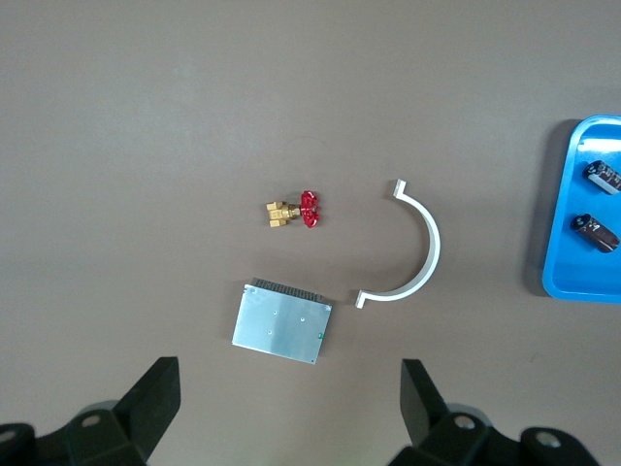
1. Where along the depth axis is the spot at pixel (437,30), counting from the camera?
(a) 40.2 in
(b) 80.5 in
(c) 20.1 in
c
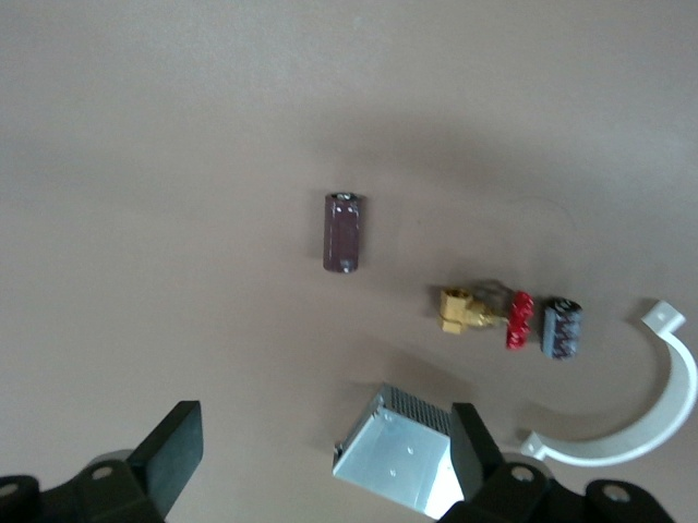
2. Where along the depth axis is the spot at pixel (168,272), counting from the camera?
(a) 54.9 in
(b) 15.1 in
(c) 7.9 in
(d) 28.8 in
b
